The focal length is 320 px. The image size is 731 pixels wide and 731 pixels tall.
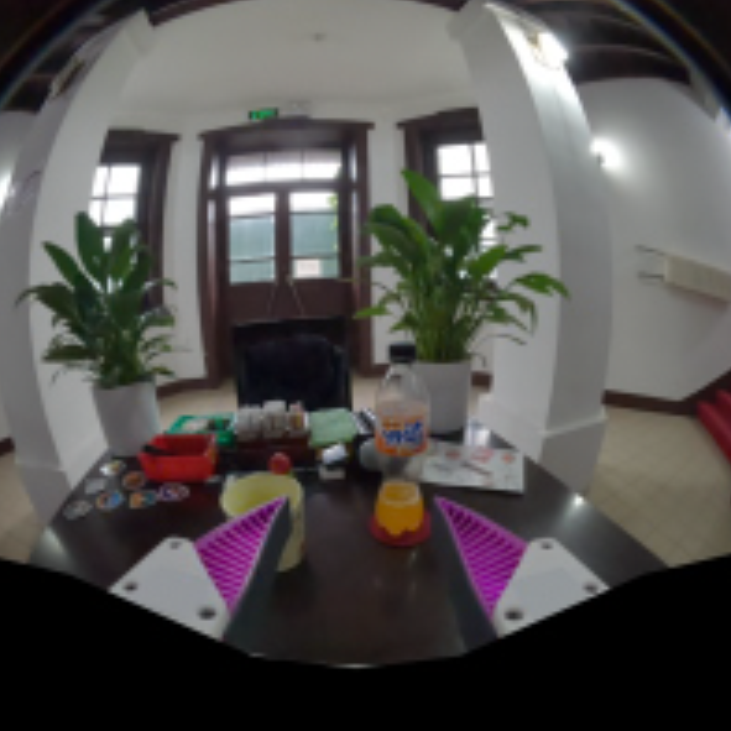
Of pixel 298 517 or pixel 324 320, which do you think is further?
pixel 324 320

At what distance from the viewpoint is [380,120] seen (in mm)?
3084

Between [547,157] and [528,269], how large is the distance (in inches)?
20.30

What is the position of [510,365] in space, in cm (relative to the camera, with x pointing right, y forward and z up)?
(67.4, 140.8, 0.3)

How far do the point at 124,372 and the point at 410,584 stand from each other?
0.669 m

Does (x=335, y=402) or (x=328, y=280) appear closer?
(x=335, y=402)

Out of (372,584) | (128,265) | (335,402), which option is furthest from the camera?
(335,402)

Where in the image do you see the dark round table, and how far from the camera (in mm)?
(350, 584), 301 mm

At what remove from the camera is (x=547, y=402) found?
1.180 m

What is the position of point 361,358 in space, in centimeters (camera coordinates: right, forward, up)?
(-4.3, 383.3, 8.9)

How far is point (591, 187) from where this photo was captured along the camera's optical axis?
3.313ft

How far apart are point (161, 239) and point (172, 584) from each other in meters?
3.915

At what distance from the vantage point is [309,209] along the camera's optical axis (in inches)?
138.75

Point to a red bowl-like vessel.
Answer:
(179, 454)

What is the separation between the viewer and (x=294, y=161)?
334.6 cm

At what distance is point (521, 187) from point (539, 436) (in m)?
1.077

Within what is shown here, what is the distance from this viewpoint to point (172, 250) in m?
3.050

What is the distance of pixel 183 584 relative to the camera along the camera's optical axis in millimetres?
63

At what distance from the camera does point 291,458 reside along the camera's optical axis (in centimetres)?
57.5
